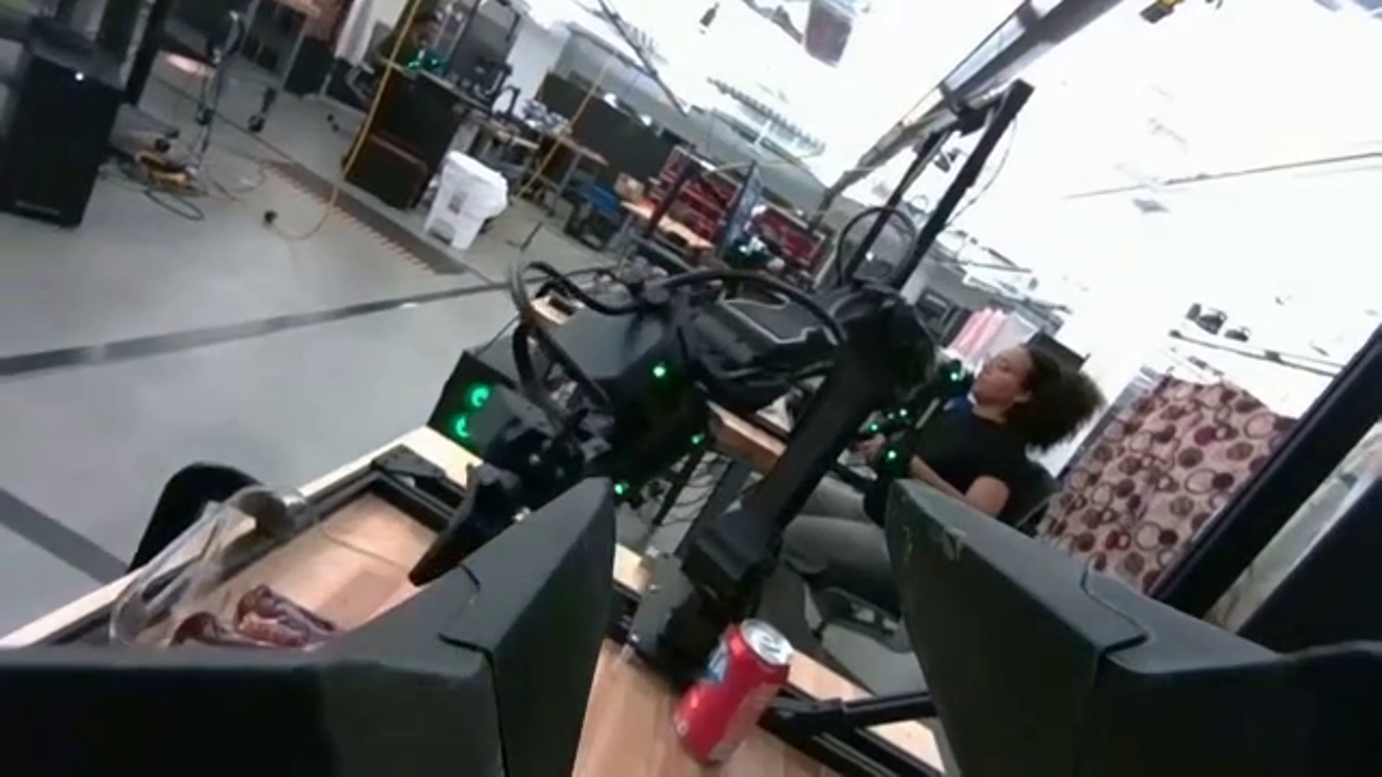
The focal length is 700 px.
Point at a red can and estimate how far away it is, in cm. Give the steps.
Position in the image: (730, 687)
Edge pixels: (703, 670), (762, 714)
Size in pixels = √((762 − 703)² + (714 − 670)²) = 74 px
True size ≈ 6.3 cm
Distance from the camera = focal length × true size / size in pixels = 700 × 6.3 / 74 = 59.6 cm
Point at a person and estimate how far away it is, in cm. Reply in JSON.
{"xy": [983, 443], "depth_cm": 205.9}
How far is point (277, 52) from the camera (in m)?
4.884
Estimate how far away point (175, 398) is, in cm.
210.4
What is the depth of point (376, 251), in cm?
431.5
